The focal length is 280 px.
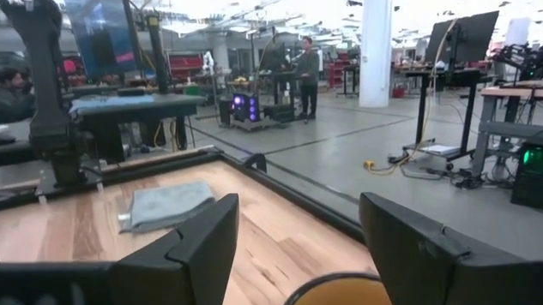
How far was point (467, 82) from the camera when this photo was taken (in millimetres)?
2663

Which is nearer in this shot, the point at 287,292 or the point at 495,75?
the point at 287,292

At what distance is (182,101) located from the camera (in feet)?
3.750

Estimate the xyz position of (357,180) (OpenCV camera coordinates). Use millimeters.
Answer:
(848, 275, 2744)

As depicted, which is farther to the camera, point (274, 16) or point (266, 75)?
point (274, 16)

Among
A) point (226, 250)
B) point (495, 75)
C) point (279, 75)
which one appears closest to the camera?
point (226, 250)

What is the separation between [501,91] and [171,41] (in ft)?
16.716

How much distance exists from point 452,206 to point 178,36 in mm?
5169

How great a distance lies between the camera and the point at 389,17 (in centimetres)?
490.0

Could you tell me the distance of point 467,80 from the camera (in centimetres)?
264.4

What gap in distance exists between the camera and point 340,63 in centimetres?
593.9

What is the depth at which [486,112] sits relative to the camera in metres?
2.365

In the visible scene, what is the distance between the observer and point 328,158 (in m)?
3.365

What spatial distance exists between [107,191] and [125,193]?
0.157 ft

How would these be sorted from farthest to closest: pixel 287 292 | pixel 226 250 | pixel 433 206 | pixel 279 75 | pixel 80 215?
pixel 279 75, pixel 433 206, pixel 80 215, pixel 287 292, pixel 226 250

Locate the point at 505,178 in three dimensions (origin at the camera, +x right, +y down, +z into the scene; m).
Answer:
(2.038, 0.227, 2.385)

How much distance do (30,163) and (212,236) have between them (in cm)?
108.8

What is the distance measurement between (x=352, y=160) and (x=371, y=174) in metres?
0.431

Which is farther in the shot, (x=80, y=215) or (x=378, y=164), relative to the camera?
(x=378, y=164)

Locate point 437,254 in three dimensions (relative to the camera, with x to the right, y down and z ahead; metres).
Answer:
(0.038, 0.023, 0.063)

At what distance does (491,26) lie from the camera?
2468 millimetres

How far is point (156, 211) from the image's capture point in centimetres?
50.5

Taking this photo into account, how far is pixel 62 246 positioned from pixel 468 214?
2414 millimetres
